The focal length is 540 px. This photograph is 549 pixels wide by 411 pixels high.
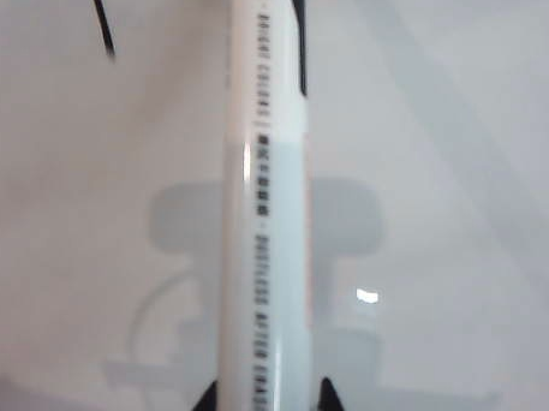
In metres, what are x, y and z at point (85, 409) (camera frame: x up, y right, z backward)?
(-0.131, -0.120, -0.374)

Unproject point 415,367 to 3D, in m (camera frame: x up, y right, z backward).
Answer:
(-0.099, 0.086, -0.334)

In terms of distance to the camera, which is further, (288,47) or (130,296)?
(130,296)

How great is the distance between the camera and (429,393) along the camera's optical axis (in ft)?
1.085

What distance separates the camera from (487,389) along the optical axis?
0.325m

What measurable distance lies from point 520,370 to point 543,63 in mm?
196

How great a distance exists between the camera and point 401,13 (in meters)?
0.360

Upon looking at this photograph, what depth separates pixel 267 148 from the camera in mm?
91

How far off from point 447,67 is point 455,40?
20 millimetres

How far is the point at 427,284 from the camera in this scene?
13.30 inches

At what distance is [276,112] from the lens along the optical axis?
9.3 cm

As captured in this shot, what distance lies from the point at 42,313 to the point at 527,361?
314 millimetres

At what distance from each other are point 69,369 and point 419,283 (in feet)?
0.772

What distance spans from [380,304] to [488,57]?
6.99 inches

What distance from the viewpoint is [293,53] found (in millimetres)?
97

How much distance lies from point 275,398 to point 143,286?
0.306 metres

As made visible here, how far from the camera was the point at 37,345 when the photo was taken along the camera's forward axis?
385 millimetres

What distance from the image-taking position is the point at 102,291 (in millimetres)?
379

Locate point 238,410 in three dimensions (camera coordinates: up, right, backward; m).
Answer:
(-0.030, -0.005, -0.082)

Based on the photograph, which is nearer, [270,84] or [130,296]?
[270,84]
